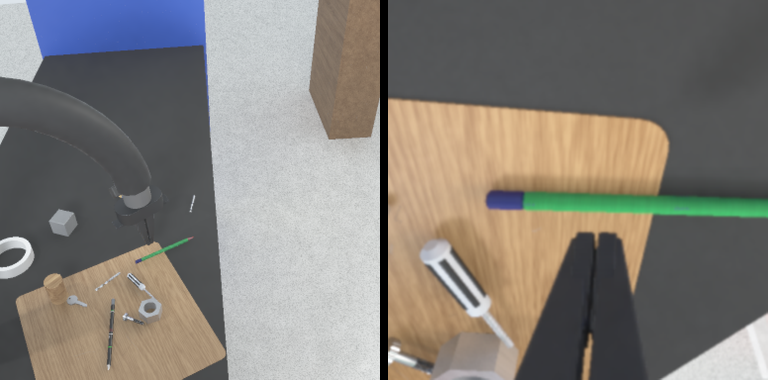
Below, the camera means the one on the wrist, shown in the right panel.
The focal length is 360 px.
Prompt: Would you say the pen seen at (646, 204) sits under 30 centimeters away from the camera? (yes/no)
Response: yes

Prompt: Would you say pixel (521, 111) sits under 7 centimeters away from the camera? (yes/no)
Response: no

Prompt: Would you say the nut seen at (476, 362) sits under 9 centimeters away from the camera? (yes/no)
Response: no

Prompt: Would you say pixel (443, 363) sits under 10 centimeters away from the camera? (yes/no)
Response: no

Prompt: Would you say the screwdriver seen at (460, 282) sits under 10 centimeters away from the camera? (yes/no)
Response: no

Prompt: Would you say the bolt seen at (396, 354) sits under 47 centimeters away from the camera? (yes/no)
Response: yes

